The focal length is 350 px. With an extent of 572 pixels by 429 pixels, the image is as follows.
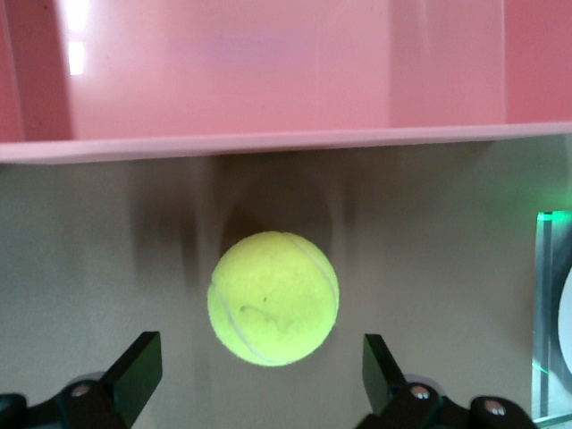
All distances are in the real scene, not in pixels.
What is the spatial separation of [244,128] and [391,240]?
11.9cm

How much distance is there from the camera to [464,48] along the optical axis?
0.24 meters

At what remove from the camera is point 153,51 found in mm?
185

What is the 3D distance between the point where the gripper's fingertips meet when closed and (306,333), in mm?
24

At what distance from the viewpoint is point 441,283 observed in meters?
0.24

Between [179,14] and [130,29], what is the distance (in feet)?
0.09

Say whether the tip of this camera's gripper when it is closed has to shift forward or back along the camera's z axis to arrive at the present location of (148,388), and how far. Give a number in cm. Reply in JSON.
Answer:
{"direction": "back", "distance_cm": 2.7}

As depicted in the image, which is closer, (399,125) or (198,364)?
(198,364)

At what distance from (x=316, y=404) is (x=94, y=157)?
0.19 metres

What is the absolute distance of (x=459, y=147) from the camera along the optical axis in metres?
0.24

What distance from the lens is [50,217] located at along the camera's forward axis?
0.18 m

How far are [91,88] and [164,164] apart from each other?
0.169ft

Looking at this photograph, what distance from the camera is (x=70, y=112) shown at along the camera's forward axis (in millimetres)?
174

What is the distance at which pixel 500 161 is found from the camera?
0.816 feet

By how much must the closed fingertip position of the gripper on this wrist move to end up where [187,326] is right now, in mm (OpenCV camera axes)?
(-47, 4, 34)

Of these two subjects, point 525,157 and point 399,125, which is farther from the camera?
point 525,157

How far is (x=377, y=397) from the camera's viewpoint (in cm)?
12.3

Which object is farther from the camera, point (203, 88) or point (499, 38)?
point (499, 38)

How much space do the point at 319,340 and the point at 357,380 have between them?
0.09 m

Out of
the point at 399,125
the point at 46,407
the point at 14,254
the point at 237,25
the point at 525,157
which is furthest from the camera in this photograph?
the point at 525,157

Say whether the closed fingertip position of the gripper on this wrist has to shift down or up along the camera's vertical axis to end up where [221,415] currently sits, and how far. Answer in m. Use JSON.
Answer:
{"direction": "down", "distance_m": 0.060}

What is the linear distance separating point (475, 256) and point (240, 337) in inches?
7.27

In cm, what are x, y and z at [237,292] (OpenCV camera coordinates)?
(-2.2, 3.3, 15.0)

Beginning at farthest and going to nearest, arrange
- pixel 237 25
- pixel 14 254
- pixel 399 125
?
pixel 399 125
pixel 237 25
pixel 14 254

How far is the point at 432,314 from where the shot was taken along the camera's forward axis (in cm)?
24.1

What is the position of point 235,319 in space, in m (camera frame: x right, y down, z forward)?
(-0.023, 0.045, 0.150)

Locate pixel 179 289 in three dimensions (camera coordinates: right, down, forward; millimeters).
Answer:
(-62, 42, 196)
